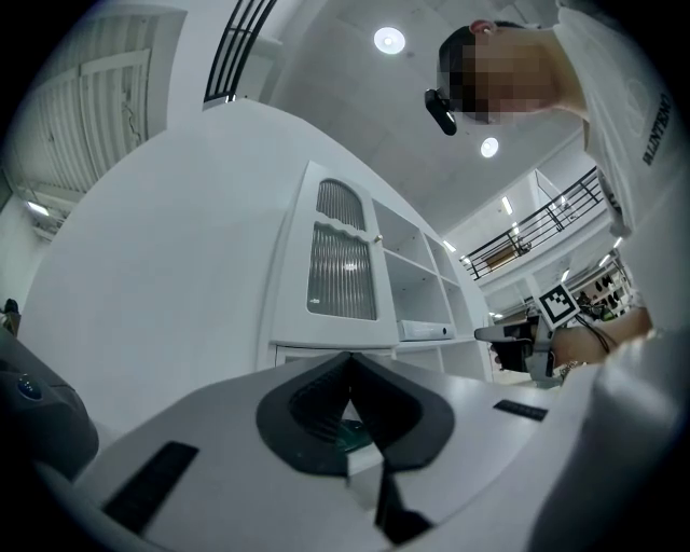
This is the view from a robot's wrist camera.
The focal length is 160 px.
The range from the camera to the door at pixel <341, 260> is 0.41 m.
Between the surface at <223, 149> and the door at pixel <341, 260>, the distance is 1.02 m.
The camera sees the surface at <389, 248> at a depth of 1.03 m.
